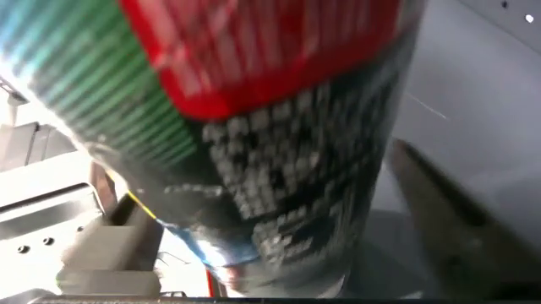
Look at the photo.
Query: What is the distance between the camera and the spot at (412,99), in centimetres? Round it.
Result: 22 centimetres
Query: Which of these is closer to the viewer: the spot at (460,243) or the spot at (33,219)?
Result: the spot at (460,243)
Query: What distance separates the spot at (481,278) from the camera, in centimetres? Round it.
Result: 7 centimetres
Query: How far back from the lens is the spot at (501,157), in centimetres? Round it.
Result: 18 centimetres
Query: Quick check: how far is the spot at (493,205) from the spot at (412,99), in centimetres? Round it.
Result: 10 centimetres
